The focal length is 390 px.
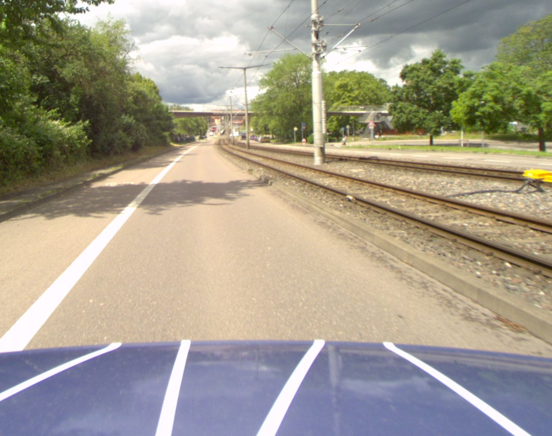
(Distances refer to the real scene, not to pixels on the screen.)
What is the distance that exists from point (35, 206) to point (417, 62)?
53232 mm

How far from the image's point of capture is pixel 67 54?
18765mm

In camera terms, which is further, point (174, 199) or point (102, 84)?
point (102, 84)

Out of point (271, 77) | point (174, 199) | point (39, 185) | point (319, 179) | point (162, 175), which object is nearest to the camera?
point (174, 199)

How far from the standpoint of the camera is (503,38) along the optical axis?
56.2m

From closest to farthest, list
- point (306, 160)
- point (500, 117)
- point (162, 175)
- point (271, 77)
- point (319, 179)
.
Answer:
point (319, 179)
point (162, 175)
point (306, 160)
point (500, 117)
point (271, 77)

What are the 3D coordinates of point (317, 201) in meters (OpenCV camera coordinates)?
(0.88, -0.42, 9.92)

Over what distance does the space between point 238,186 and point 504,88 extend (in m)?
28.5

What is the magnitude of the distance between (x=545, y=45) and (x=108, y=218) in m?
62.1

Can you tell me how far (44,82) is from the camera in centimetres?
1650

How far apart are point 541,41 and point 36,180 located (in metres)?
59.7

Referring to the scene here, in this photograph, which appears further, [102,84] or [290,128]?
[290,128]

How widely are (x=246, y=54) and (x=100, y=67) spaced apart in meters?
9.01

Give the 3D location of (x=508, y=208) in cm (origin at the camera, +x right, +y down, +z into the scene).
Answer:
(442, -31, 920)

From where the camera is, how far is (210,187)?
13.4m

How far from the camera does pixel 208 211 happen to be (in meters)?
9.11

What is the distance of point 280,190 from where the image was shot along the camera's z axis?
38.2 feet

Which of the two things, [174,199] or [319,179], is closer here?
[174,199]

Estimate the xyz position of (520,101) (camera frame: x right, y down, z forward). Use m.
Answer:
(17.39, -8.87, 32.74)

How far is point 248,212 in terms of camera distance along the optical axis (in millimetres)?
8946

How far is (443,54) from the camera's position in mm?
51403

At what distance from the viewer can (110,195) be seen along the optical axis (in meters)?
11.6

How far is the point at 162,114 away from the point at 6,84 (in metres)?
46.8
